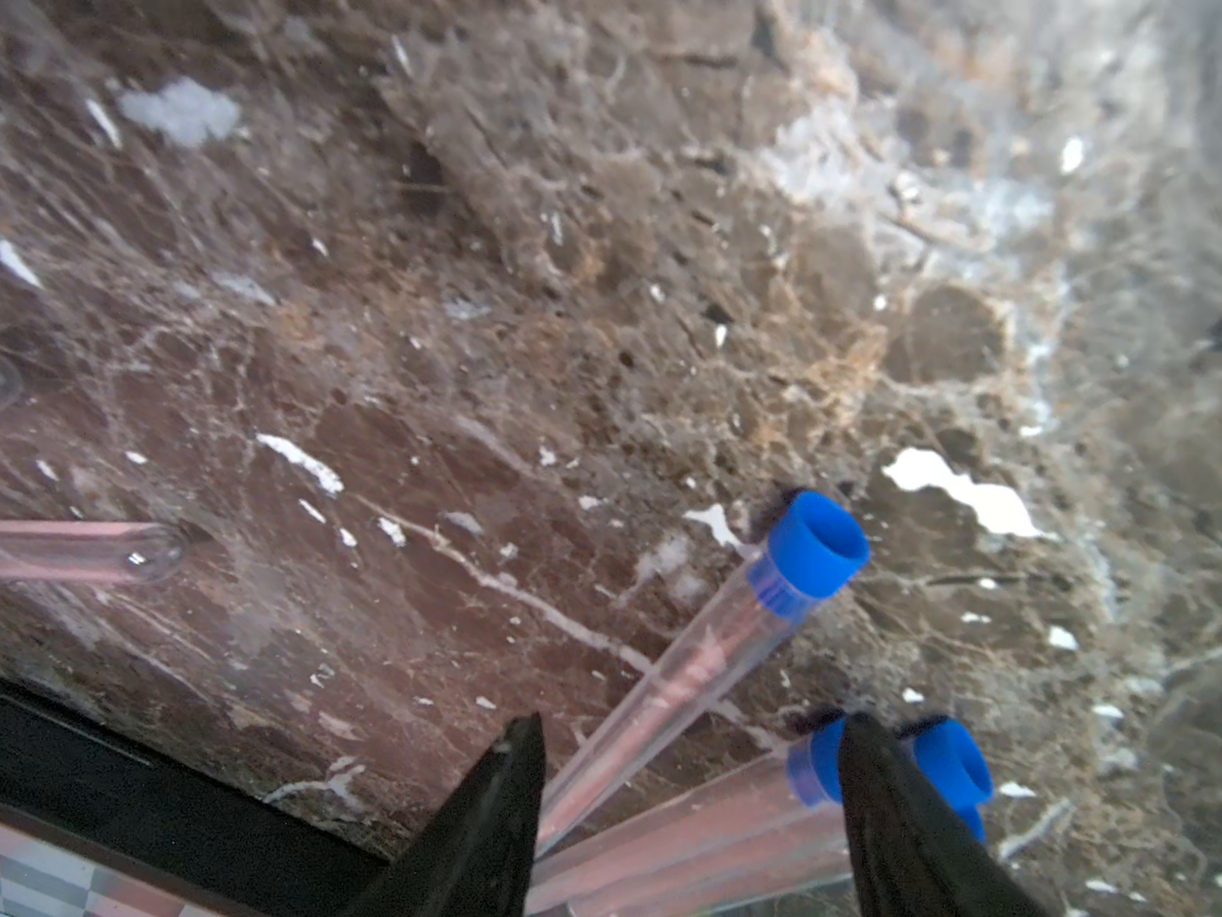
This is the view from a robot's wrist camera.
The distance of the tube at <777, 800> from the blue stopper at <817, 545> is about 4 inches.
Between the blue stopper at <817, 545> and the tube at <777, 800>, the one that lies farther from the camera is the tube.
